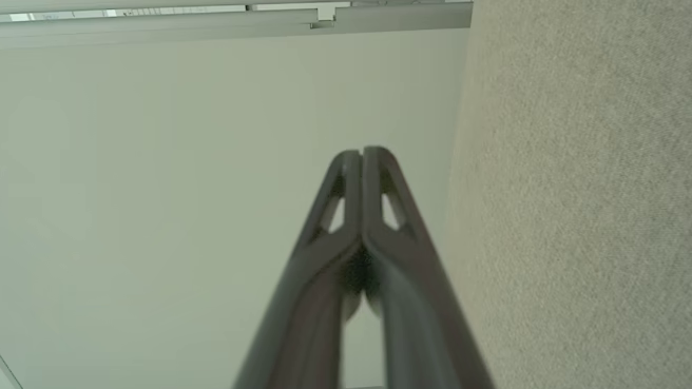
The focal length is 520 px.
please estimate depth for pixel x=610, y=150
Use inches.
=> 8.7 inches
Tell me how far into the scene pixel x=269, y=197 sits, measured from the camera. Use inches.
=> 35.3 inches
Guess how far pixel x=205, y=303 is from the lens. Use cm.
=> 104.9 centimeters
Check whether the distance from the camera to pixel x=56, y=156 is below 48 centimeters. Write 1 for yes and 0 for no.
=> 0
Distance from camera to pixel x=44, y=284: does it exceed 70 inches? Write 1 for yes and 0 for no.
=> 0
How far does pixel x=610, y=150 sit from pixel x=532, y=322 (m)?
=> 0.140 meters
